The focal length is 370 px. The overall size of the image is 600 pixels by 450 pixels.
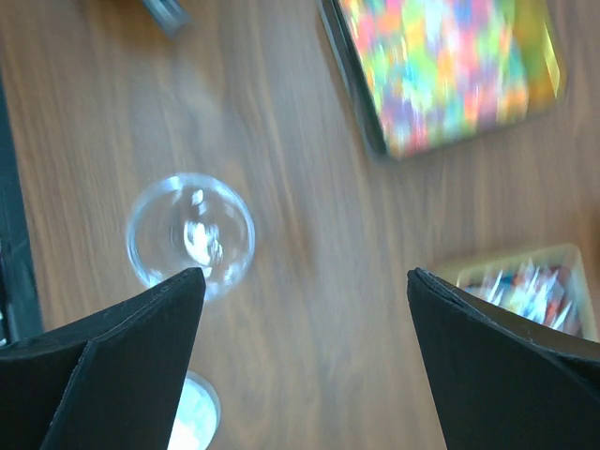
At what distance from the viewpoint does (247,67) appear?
0.341m

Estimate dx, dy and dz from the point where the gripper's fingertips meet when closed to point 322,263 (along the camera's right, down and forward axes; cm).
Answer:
(1.6, 1.4, 20.3)

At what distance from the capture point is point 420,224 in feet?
1.177

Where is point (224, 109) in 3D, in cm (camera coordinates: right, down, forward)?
(-7.7, -11.3, 34.1)

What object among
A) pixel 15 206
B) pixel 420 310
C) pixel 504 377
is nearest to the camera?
pixel 504 377

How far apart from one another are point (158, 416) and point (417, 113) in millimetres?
324

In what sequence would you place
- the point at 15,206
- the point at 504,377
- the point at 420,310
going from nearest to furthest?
the point at 504,377
the point at 420,310
the point at 15,206

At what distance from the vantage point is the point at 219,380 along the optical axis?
34.8 centimetres

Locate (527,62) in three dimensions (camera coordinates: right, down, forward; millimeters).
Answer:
(210, -161, 348)

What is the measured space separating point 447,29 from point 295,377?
35.8 cm

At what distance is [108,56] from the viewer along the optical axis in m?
0.331

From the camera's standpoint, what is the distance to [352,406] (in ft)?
1.177

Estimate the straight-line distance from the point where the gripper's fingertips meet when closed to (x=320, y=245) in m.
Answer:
0.203

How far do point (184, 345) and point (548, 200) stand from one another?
1.251 feet

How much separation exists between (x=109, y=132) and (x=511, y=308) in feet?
1.344

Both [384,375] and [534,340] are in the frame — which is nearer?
[534,340]

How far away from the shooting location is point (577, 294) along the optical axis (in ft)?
1.108

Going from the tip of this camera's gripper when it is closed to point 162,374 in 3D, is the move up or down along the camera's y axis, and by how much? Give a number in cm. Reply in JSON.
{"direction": "down", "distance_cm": 2.5}

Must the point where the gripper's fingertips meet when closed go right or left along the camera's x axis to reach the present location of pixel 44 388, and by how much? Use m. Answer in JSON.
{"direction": "left", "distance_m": 0.043}

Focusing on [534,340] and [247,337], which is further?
[247,337]

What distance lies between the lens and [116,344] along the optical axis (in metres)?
0.084

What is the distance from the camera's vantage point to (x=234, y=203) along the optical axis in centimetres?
34.4

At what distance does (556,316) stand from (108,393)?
15.56 inches

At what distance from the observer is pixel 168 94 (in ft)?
1.103

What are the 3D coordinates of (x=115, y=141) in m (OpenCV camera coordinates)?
(-0.175, -0.082, 0.334)

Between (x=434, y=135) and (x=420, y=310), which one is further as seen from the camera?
(x=434, y=135)
